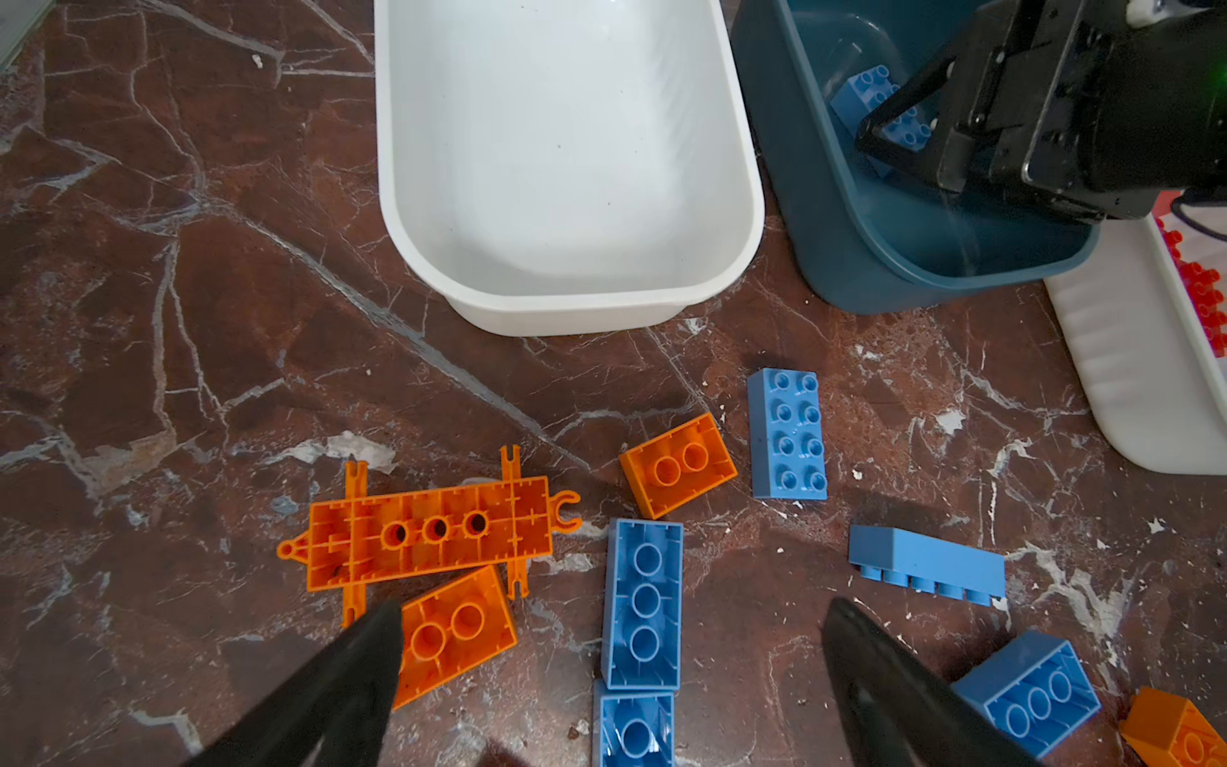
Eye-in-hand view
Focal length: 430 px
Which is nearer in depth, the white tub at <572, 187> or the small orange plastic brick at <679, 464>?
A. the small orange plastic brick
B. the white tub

A

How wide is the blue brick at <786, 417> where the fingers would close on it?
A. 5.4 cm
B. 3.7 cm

B

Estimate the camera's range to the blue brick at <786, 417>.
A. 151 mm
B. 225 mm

B

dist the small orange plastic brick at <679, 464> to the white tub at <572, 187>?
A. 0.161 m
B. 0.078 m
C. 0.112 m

A

